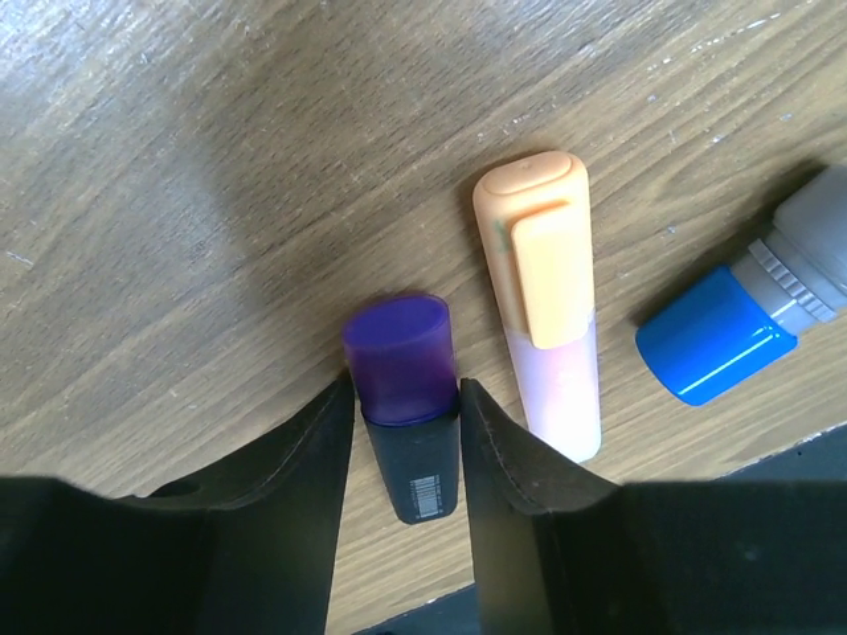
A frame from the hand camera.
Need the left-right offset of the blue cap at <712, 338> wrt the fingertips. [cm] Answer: Around 8.0 centimetres to the right.
